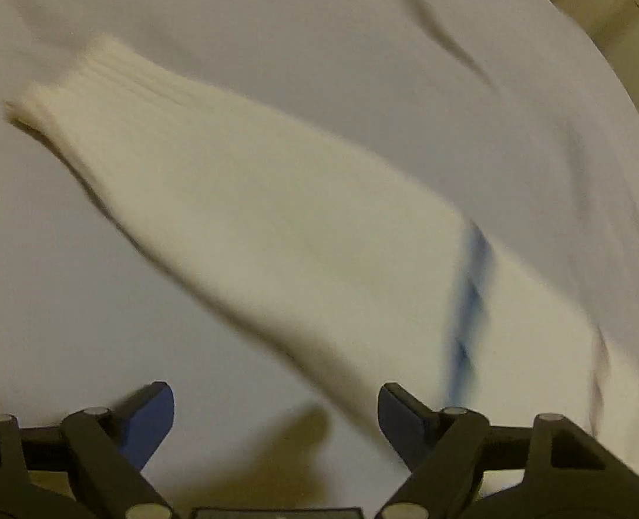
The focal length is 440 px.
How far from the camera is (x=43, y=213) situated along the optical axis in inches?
5.25

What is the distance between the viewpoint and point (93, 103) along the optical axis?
0.152 metres

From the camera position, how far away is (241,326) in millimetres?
149

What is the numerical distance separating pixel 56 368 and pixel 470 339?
16.6 centimetres

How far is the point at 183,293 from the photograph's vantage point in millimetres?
145

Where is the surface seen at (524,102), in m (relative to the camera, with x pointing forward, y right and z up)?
(0.329, 0.177, 0.136)

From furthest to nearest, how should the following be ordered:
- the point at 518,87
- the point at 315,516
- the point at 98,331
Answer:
the point at 518,87, the point at 98,331, the point at 315,516

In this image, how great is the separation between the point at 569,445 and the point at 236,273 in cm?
11.7

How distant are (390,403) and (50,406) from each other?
0.105m

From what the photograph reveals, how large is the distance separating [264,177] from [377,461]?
118mm

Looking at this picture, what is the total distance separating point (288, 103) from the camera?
0.204 metres

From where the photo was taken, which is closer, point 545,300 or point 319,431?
point 319,431

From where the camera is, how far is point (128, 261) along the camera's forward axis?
0.141 meters

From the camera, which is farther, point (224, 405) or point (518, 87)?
point (518, 87)

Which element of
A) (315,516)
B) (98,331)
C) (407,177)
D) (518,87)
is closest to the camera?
(315,516)

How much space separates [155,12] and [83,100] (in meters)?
0.084

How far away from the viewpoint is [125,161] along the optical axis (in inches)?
5.88

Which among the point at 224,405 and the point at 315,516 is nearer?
the point at 315,516

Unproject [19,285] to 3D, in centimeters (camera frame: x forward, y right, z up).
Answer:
(12.0, -9.9, -0.7)

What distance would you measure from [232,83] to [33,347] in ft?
0.482

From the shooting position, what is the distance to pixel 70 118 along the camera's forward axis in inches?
5.72

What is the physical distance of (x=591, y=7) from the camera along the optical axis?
4.247 ft

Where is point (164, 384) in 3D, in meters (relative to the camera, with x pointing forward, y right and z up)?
(0.120, -0.046, -0.037)
